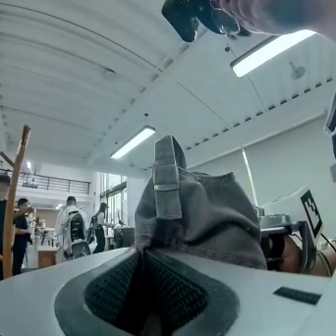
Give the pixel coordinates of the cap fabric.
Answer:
(203, 217)

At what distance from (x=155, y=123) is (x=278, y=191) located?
2608 millimetres

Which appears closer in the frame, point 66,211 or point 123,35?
point 123,35

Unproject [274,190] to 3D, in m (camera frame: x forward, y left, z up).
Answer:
(2.603, -2.046, -0.398)

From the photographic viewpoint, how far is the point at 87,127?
7.866 feet

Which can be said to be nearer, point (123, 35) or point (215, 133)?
point (123, 35)

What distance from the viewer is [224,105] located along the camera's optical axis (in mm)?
2334

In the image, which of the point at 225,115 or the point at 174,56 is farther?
the point at 225,115

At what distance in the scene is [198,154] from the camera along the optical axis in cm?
357.6

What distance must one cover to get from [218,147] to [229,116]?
77.6 centimetres

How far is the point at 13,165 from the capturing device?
1.404ft

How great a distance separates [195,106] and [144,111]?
2.667ft

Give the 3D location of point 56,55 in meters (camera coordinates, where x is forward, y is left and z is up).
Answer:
(1.074, 1.110, 1.223)

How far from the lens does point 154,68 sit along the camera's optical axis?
1555mm

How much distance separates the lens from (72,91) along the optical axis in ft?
5.222

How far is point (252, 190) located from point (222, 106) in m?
1.720

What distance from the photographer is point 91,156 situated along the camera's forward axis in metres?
3.250

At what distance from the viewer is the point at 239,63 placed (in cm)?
120.1
